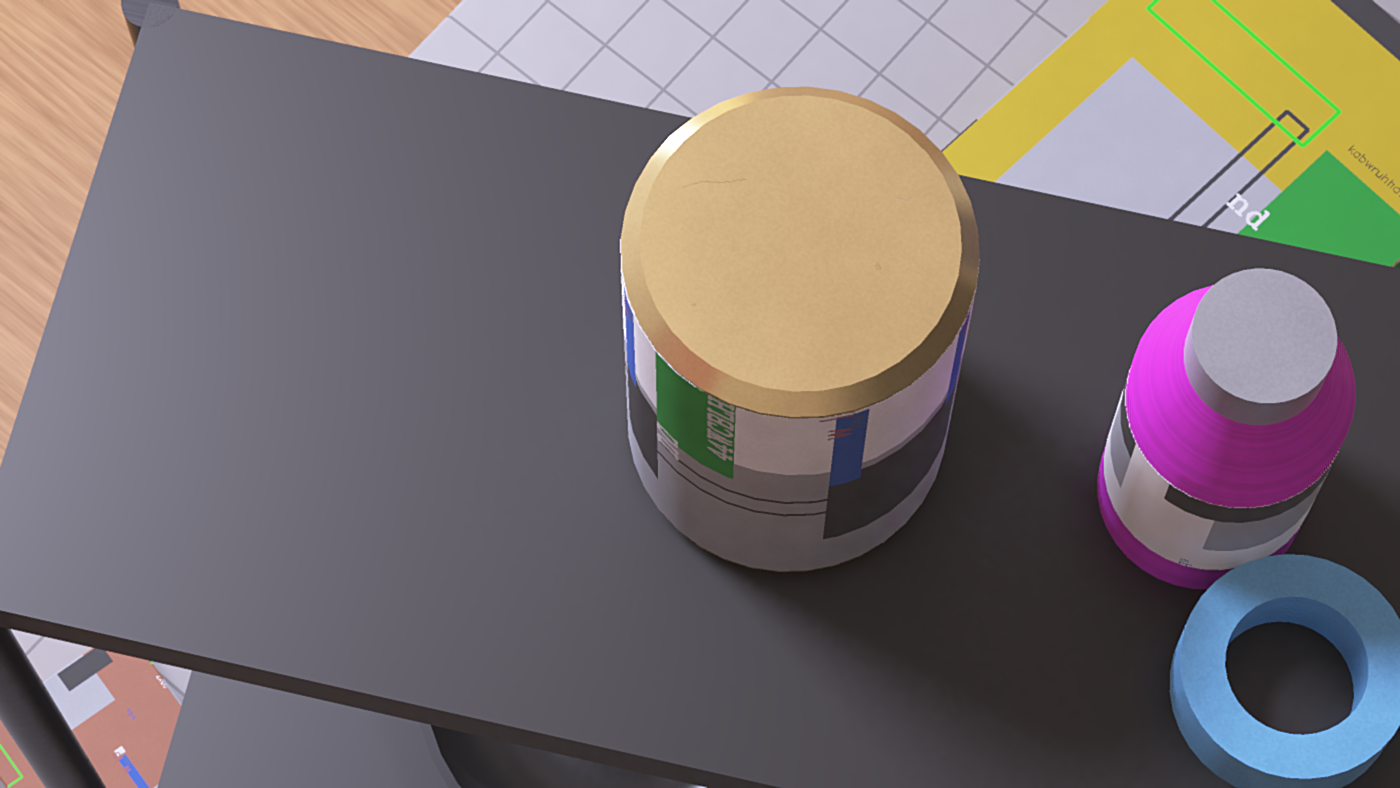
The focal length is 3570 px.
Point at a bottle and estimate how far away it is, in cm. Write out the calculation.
Location: (1225, 427)
Edge pixels: (1127, 378), (1325, 476)
Span in pixels = √((1325 − 1127)² + (476 − 378)²) = 221 px
Physical span ≈ 4.7 cm
Distance = focal length × physical span ÷ span in pixels = 3570 × 4.7 ÷ 221 = 75.9 cm
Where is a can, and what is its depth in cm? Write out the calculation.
Location: (794, 324)
Edge pixels: (624, 334), (968, 324)
Span in pixels = √((968 − 624)² + (334 − 324)²) = 344 px
Physical span ≈ 7.2 cm
Distance = focal length × physical span ÷ span in pixels = 3570 × 7.2 ÷ 344 = 74.7 cm
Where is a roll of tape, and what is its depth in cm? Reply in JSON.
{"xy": [1316, 608], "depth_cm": 80.5}
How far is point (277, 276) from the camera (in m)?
0.848
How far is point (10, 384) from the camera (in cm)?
208.8
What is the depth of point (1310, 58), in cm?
147.8
